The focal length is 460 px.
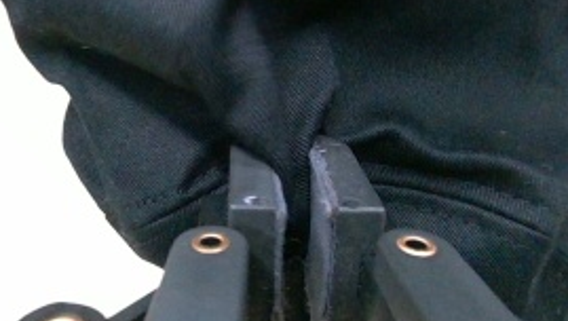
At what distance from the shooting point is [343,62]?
0.10 m

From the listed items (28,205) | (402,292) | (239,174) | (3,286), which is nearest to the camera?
(402,292)

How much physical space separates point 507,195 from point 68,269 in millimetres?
142

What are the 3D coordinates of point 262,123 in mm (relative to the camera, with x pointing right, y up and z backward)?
(-4, 7, -92)

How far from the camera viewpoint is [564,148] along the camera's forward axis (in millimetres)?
99

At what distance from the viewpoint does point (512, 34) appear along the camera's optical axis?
0.309ft

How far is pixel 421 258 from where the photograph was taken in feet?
0.23

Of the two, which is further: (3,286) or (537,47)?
(3,286)

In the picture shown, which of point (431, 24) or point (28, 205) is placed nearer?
point (431, 24)

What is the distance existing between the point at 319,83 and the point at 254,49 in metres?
0.01

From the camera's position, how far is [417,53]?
0.10 meters

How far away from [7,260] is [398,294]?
152mm

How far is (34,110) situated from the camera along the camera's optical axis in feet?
0.73

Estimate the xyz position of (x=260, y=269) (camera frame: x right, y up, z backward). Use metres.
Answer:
(-0.004, -0.018, -0.079)

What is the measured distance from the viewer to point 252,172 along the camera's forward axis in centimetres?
8.7

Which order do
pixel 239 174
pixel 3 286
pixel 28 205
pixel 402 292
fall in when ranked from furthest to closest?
pixel 28 205
pixel 3 286
pixel 239 174
pixel 402 292

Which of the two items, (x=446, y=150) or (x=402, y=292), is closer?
(x=402, y=292)

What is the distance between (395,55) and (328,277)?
0.154ft

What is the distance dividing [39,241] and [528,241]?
159 mm

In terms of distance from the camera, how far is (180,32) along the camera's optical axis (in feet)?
0.28

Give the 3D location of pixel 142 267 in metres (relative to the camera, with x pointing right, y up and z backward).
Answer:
(-0.051, -0.039, -0.164)

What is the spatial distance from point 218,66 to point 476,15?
52mm

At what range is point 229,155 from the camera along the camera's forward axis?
98mm
